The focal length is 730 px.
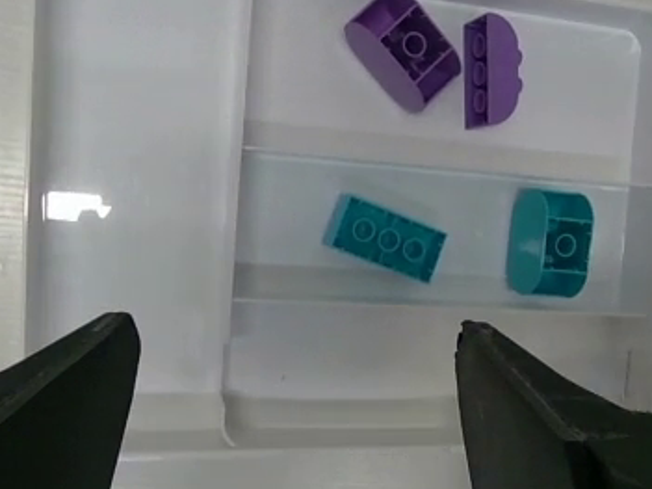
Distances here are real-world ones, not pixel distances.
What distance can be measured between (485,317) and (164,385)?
0.199 meters

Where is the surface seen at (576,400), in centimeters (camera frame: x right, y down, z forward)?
(3.4, 2.1, 9.8)

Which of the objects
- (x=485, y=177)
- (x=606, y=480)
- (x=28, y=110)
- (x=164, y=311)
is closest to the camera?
(x=606, y=480)

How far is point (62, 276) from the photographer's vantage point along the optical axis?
393 millimetres

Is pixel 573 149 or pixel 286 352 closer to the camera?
pixel 286 352

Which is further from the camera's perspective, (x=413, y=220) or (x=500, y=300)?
(x=500, y=300)

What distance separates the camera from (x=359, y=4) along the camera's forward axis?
0.423 metres

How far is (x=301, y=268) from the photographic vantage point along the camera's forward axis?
425 millimetres

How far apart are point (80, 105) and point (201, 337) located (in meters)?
0.143

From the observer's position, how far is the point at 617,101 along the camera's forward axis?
471 millimetres

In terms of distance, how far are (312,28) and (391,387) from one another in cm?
21.6

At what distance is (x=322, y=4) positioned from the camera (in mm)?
418

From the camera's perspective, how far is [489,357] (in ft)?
0.394

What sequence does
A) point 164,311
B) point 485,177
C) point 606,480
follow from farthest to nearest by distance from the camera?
1. point 485,177
2. point 164,311
3. point 606,480

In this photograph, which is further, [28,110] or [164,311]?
[164,311]

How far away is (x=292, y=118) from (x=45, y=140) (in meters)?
0.135

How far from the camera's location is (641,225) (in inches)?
18.30

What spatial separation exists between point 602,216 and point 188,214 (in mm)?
264

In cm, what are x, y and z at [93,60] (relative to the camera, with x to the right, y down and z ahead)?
(-12.4, -9.8, 39.0)

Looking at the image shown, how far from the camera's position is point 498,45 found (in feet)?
1.357

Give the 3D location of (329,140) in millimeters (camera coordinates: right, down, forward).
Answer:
(2, -60, 424)

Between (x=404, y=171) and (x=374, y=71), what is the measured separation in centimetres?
6.1

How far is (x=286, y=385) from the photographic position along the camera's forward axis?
42.7 centimetres
